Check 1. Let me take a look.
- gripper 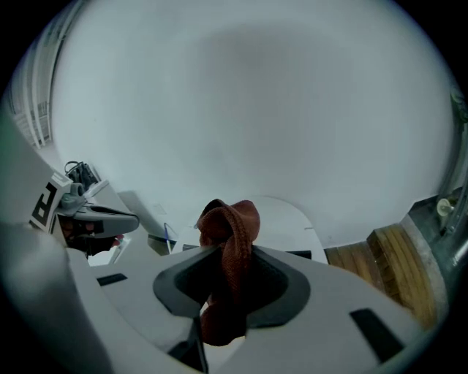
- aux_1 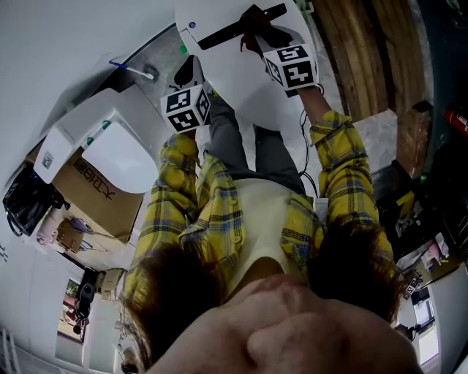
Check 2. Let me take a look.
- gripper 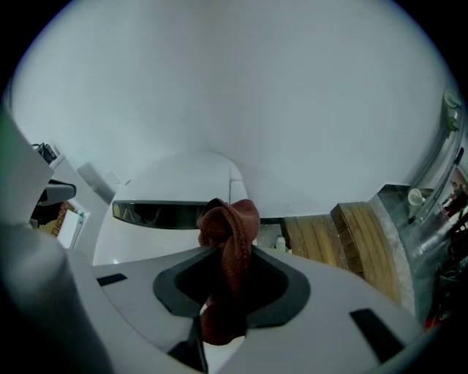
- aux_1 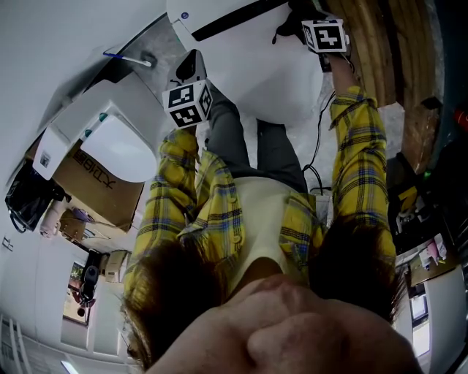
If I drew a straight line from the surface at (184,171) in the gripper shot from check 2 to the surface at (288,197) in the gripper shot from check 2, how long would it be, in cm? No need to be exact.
45
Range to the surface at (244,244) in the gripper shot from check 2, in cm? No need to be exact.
9
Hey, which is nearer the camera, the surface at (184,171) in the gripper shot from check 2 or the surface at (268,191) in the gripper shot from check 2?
surface at (184,171) in the gripper shot from check 2
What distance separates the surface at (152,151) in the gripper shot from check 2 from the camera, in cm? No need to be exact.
32
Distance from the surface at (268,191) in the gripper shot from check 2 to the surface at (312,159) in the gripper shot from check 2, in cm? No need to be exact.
21
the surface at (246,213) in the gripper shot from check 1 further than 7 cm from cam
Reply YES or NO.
YES
